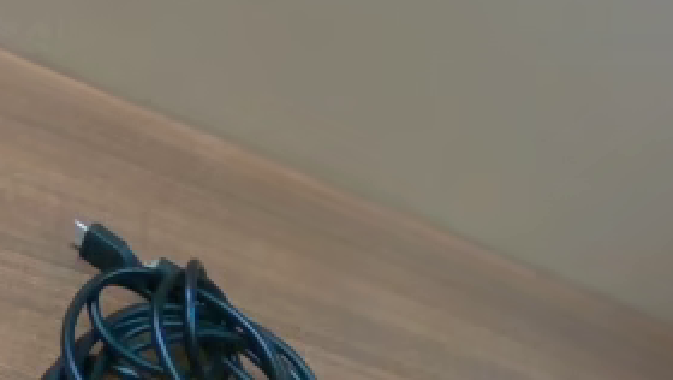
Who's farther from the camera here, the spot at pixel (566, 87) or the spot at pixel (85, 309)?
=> The spot at pixel (566, 87).
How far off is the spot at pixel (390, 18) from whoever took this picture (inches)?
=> 24.0 inches.
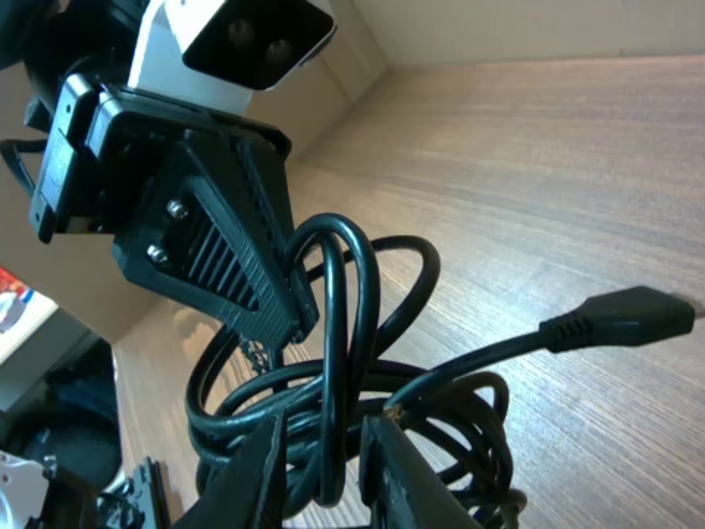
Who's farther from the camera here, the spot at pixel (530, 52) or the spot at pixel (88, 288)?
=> The spot at pixel (88, 288).
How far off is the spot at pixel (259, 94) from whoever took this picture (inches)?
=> 34.6 inches.
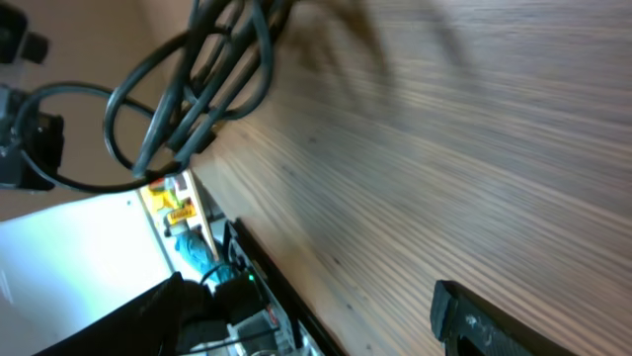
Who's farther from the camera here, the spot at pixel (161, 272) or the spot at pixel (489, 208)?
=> The spot at pixel (161, 272).
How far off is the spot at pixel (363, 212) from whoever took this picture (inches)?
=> 8.2 inches.
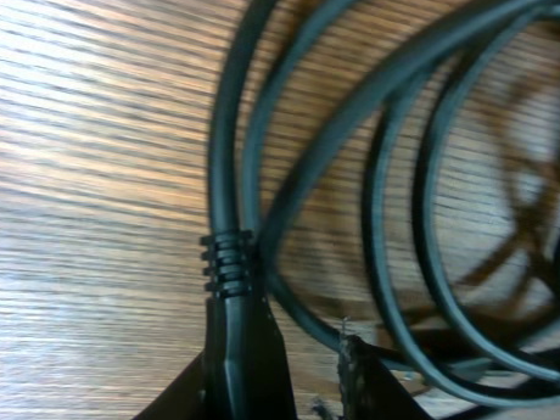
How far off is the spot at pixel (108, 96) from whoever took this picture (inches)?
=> 3.7 inches.
